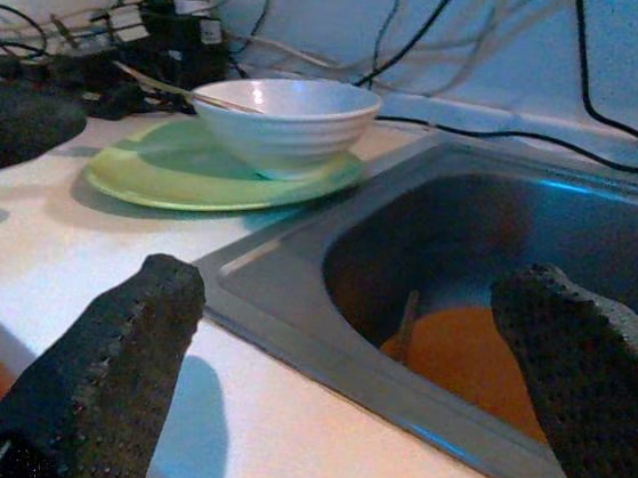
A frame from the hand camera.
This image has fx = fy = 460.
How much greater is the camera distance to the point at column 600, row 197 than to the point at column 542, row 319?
about 0.350 metres
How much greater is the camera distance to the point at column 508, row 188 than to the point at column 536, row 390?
about 0.380 metres
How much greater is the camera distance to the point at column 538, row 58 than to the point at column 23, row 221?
about 0.188 metres
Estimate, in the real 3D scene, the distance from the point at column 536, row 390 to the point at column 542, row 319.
about 0.014 metres
